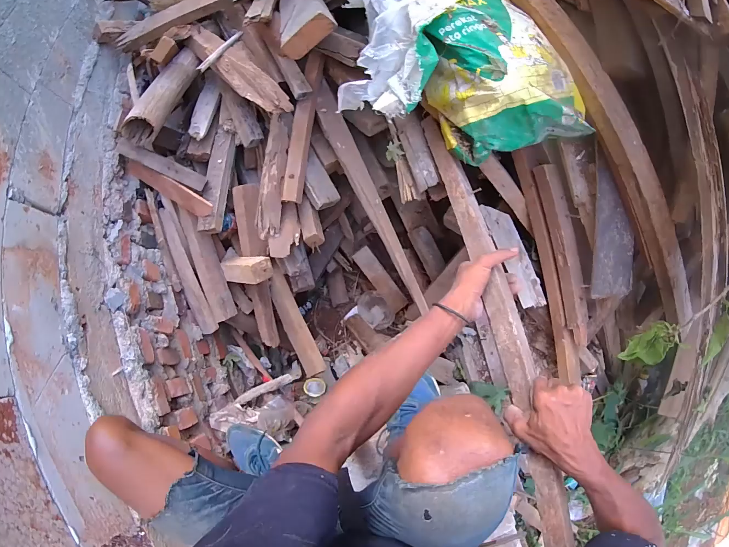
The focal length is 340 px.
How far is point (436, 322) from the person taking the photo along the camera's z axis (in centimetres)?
39.9

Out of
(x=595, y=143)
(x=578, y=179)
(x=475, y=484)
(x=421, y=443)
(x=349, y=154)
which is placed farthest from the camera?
(x=349, y=154)

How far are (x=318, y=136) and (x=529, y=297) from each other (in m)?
0.66

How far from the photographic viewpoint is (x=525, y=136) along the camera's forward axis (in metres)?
0.48

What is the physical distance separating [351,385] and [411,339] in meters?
0.09

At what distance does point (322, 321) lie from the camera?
47.26 inches

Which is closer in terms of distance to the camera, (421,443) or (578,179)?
(421,443)

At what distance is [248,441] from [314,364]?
30.1 cm

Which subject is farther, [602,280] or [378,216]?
[378,216]

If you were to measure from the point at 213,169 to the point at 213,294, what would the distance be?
328mm

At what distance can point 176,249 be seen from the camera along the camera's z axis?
31.80 inches

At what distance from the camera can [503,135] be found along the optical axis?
0.47 meters

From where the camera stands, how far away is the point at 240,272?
794 mm

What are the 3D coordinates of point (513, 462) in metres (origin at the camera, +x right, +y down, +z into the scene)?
(0.104, 0.137, 0.197)

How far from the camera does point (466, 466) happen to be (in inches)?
7.51

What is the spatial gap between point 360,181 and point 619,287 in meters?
0.63

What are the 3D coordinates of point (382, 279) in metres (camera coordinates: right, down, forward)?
(0.059, 0.021, 1.117)

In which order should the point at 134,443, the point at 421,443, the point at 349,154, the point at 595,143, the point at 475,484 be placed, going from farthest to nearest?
the point at 349,154, the point at 595,143, the point at 134,443, the point at 421,443, the point at 475,484

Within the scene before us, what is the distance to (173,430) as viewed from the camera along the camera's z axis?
57.1cm

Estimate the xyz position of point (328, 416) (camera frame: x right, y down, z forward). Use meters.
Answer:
(-0.037, 0.142, 0.313)

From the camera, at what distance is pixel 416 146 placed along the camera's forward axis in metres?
0.63

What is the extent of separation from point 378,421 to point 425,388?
0.27 m

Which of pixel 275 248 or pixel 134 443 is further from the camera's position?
pixel 275 248
